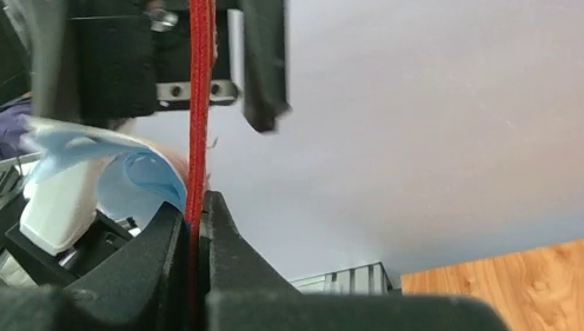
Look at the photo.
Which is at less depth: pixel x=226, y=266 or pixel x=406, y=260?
pixel x=226, y=266
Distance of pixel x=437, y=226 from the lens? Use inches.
about 30.3 in
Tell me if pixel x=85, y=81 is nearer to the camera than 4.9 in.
no
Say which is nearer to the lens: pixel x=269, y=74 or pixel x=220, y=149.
pixel x=269, y=74
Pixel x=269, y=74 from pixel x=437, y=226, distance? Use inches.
about 24.6 in
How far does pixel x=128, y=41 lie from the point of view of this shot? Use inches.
about 9.1 in
